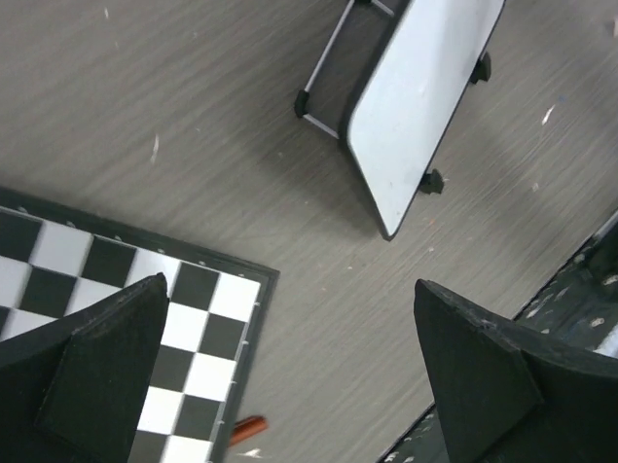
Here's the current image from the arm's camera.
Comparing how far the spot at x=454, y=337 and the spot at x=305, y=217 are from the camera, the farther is the spot at x=305, y=217.
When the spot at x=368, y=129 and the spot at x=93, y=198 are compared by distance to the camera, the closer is the spot at x=368, y=129.
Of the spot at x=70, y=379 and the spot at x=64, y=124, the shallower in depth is the spot at x=70, y=379.
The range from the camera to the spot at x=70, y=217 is 12.9 inches.
